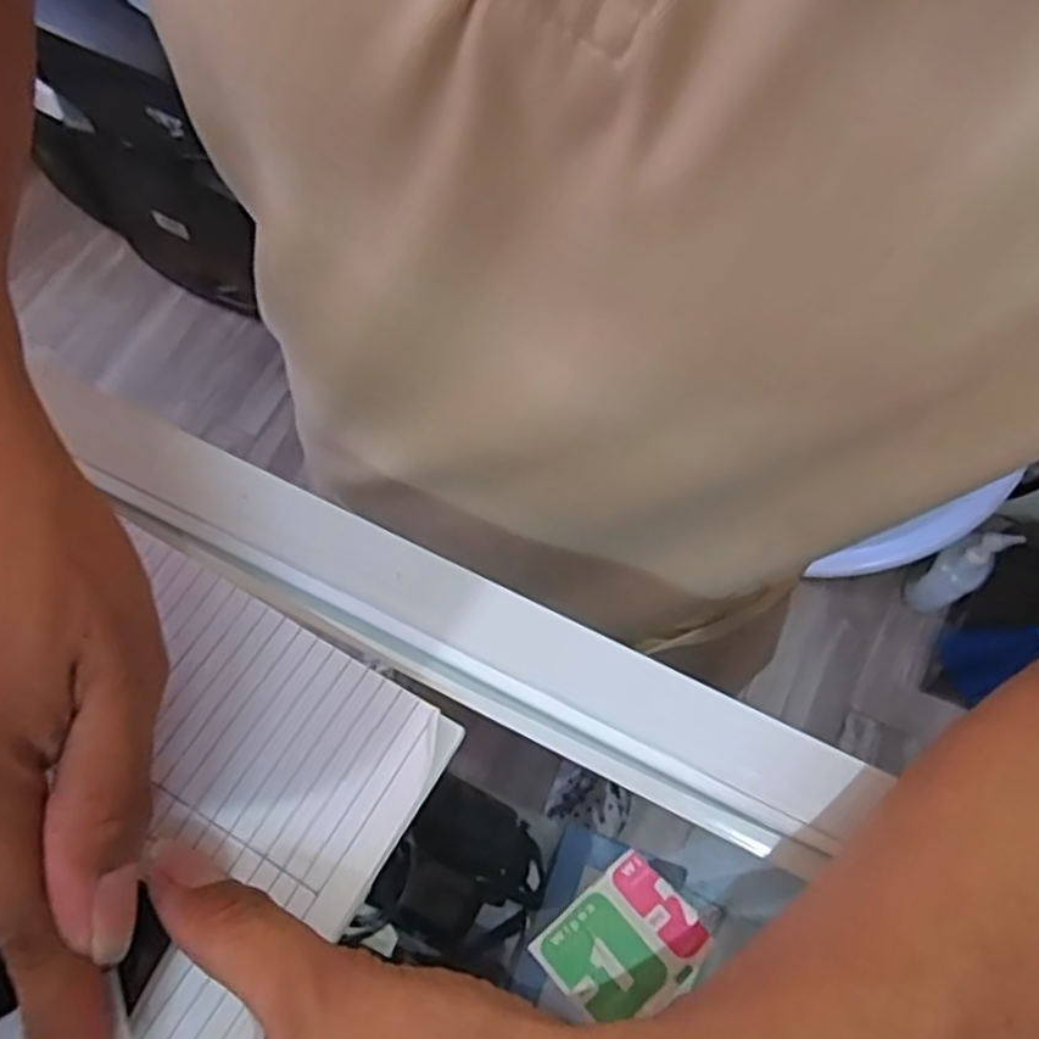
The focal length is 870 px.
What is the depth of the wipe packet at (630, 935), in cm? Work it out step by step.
Edges: (570, 1002), (681, 896)
Actual size ≈ 4.3 cm
Size in the image = √((681 − 570)² + (1002 − 896)²) = 153 px
Depth = focal length × actual size / size in the image = 870 × 4.3 / 153 = 24.5 cm
